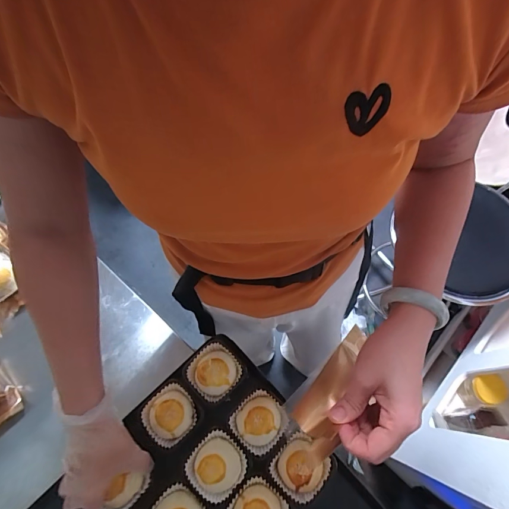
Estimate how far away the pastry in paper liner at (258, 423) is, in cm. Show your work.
Endpoints: (240, 441), (279, 402)
Actual span ≈ 7.3 cm
Span in the image = sqrt((279 - 240)^2 + (441 - 402)^2) = 55 px
Focal length ≈ 330 px
Depth = focal length * actual span / span in the image = 330 * 7.3 / 55 = 43.8 cm
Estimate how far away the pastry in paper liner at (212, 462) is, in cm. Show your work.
Endpoints: (236, 444), (195, 490)
Actual span ≈ 7.7 cm
Span in the image = sqrt((236 - 195)^2 + (490 - 444)^2) = 62 px
Depth = focal length * actual span / span in the image = 330 * 7.7 / 62 = 41.0 cm
